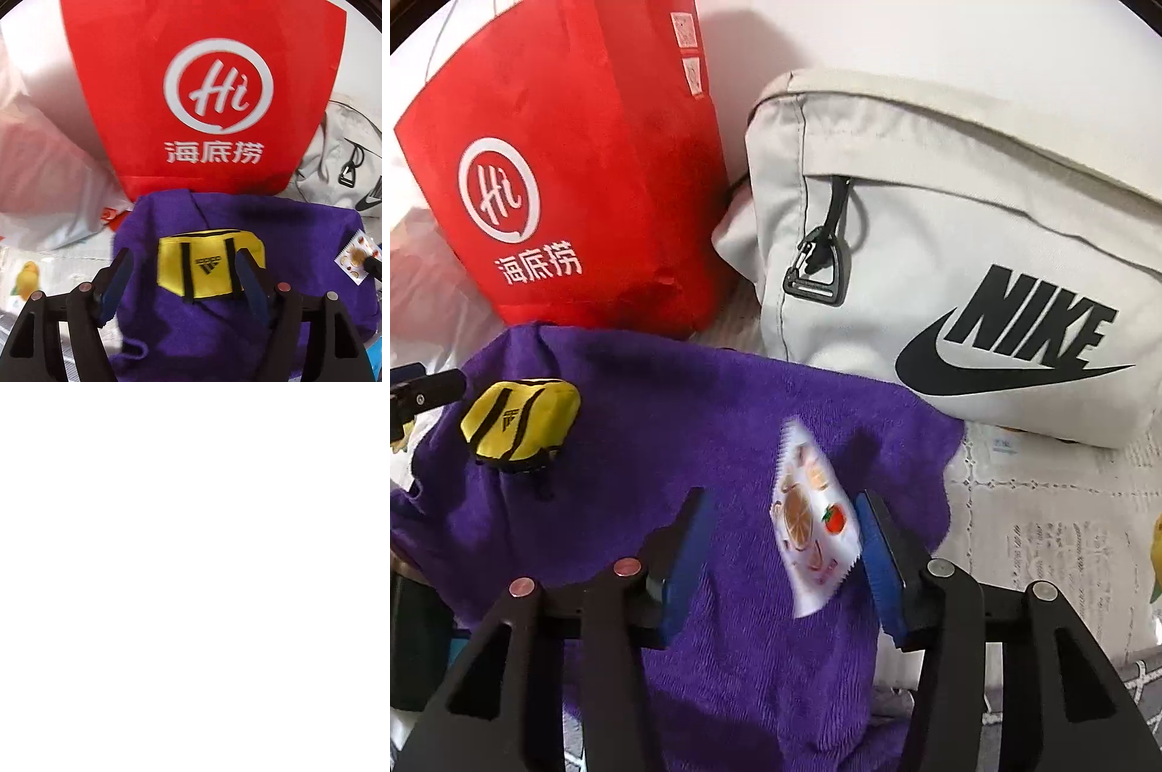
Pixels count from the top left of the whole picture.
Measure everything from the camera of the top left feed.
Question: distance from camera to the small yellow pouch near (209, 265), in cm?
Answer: 17.1 cm

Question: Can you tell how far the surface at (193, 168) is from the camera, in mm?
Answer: 192 mm

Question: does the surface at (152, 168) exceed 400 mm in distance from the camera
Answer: No

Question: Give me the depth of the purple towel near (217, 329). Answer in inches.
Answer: 5.7 in

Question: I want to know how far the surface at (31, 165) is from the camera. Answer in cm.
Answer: 11.4 cm

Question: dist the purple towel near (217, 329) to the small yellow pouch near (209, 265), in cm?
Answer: 7.2 cm

